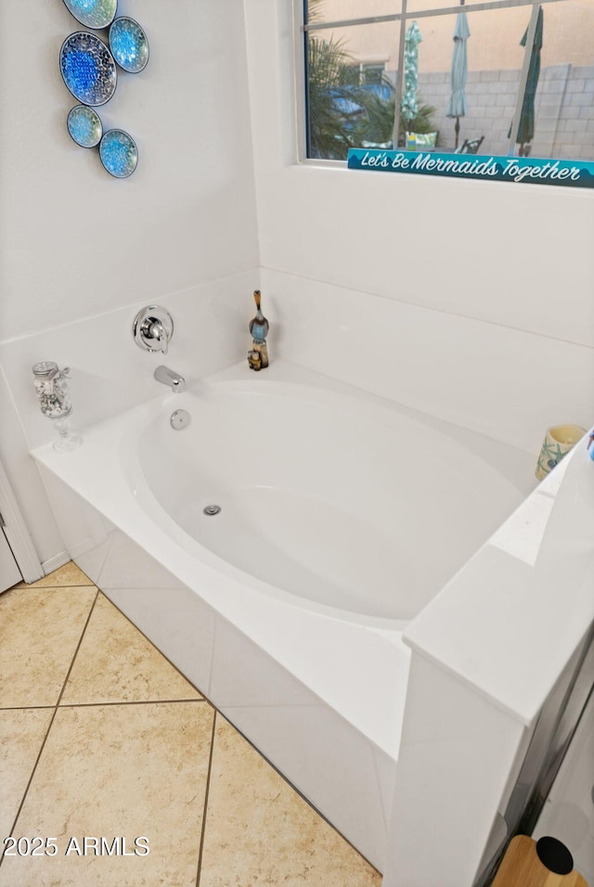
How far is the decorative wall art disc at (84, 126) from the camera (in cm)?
146.5
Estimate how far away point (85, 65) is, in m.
1.423
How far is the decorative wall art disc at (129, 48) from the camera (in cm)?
147.6
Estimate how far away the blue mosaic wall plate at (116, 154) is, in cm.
156.0
